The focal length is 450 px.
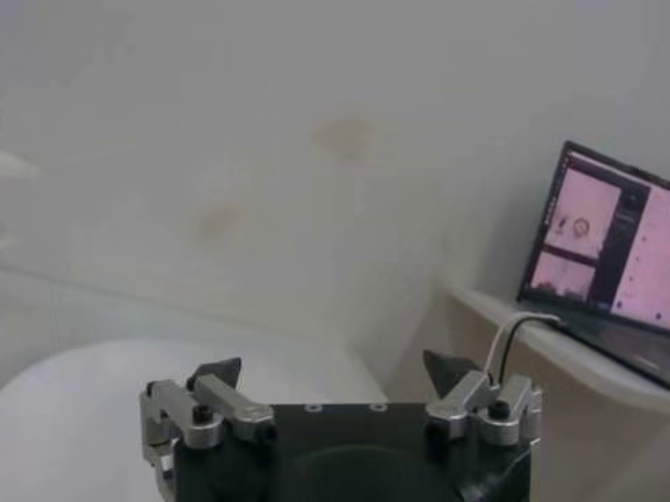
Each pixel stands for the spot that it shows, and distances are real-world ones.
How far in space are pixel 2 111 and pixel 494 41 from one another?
0.724 m

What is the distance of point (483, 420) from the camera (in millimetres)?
155

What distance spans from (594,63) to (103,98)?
0.766 meters

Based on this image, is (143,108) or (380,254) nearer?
(143,108)

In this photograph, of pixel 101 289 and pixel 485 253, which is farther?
pixel 485 253

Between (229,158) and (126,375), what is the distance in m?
0.349

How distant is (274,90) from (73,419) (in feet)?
1.630

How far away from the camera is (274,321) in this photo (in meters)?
0.719

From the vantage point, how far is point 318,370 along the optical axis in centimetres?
63.3

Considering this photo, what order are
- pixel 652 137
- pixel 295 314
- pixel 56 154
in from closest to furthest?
pixel 56 154
pixel 295 314
pixel 652 137

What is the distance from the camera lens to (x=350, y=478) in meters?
0.128

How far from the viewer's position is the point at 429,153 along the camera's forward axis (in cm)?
72.5

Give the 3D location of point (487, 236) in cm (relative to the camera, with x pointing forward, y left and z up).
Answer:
(77.3, -25.8, 2.4)

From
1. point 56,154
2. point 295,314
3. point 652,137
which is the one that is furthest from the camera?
point 652,137

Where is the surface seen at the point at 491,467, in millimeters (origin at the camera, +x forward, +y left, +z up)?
(138, -48, -66)

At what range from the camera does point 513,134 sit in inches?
29.48

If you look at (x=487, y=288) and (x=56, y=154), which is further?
(x=487, y=288)

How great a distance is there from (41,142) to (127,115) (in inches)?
4.82

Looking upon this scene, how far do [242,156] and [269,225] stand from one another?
11.1 centimetres

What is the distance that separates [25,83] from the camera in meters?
0.586

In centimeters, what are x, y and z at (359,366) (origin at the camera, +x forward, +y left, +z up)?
(69.7, -3.7, -17.9)

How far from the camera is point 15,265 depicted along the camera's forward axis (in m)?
0.615

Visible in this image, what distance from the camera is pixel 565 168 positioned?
68.9 cm
